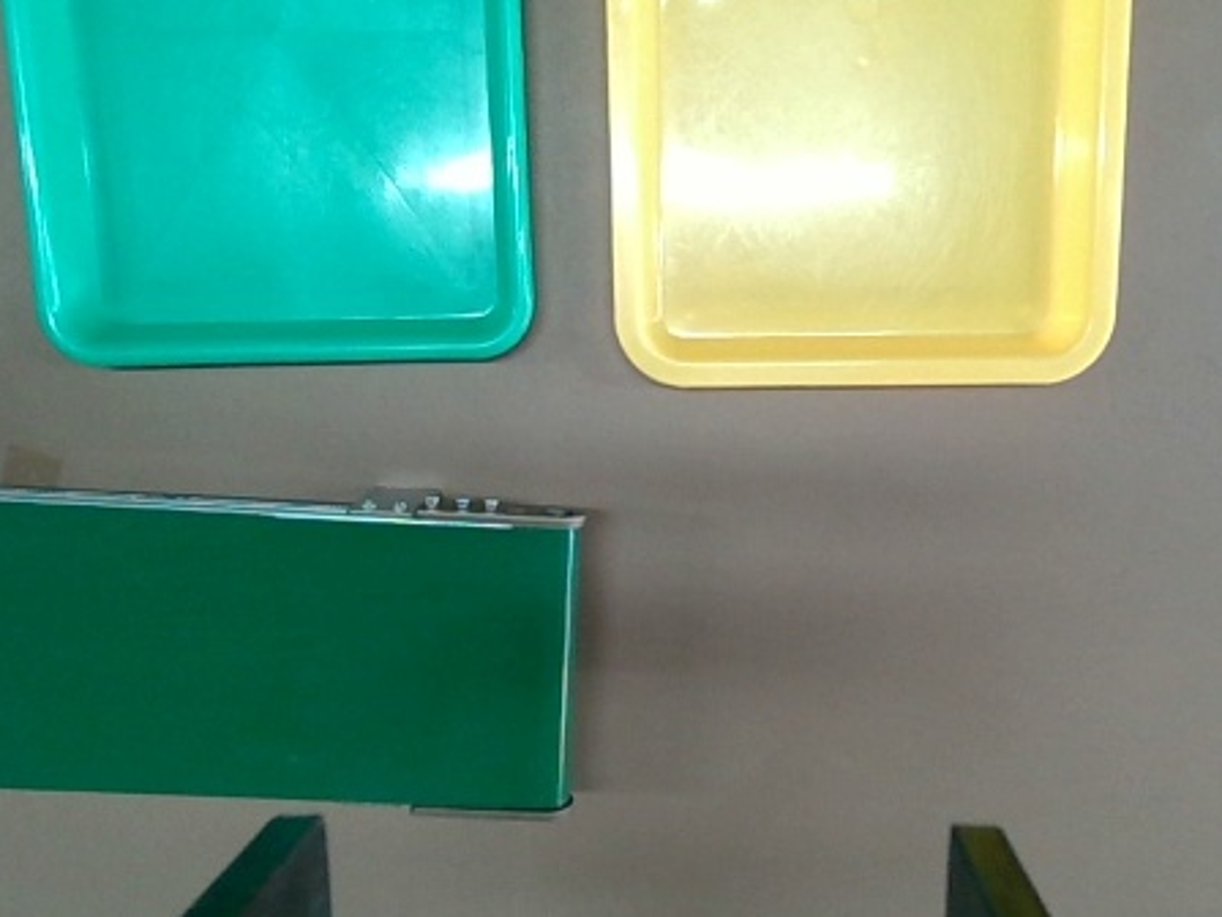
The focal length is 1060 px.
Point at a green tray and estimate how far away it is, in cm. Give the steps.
Location: (260, 4)
Edge pixels: (14, 91), (521, 71)
Size in pixels = sqrt((521 - 14)^2 + (91 - 71)^2) = 507 px
Actual size ≈ 25.0 cm
Distance from the camera = focal length * actual size / size in pixels = 1060 * 25.0 / 507 = 52.3 cm
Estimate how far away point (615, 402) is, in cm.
57.7
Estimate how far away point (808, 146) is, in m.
0.560
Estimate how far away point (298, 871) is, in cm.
14.0
